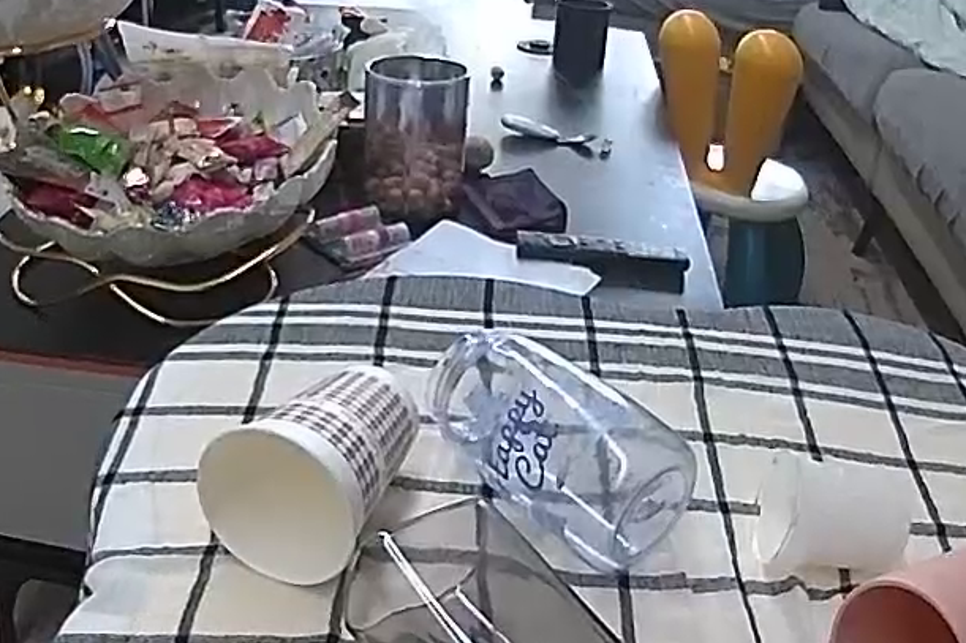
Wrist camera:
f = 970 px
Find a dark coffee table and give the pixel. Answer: (609, 174)
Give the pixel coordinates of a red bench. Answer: Red bench not found
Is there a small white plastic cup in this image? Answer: Yes
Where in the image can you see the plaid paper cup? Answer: (309, 466)
